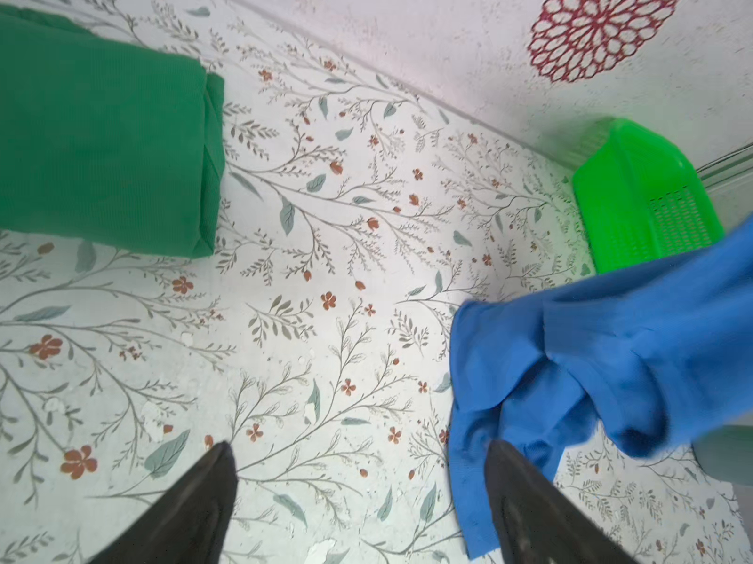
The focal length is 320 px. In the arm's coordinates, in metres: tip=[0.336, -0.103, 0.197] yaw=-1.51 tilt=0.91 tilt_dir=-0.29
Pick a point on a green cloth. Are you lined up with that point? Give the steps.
Green cloth: at (82, 122)
Going straight down, the gripper lands at: (267, 430)
Error right in the image ≈ -0.156 m
Error up in the image ≈ 0.197 m
Image right, in the arm's axes = (cos(yaw), sin(yaw)) = (cos(-1.51), sin(-1.51)) = (0.061, -0.998)
Image up, in the arm's axes = (-sin(yaw), cos(yaw)) = (0.998, 0.061)
Move = error right × image right + error up × image up = -0.156 × (0.061, -0.998) + 0.197 × (0.998, 0.061) = (0.187, 0.168) m
Target = tip + move = (0.336, -0.103) + (0.187, 0.168) = (0.523, 0.065) m
Distance to move = √(0.187² + 0.168²) = 0.251 m
Lined up (within 0.02 m)? 0.251 ≥ 0.02, so no
